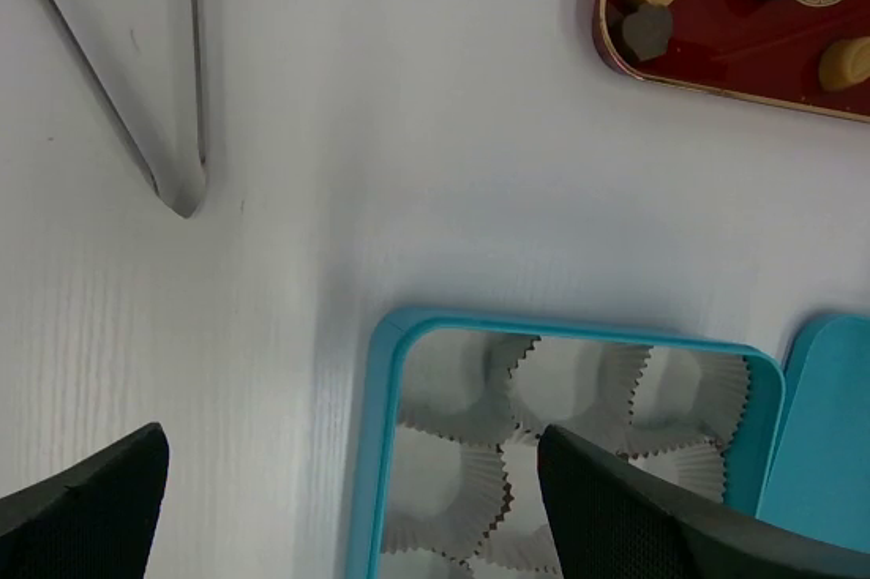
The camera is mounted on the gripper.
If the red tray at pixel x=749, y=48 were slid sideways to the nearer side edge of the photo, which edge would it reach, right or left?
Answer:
right
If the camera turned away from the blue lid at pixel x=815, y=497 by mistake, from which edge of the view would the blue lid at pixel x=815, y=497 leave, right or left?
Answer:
right
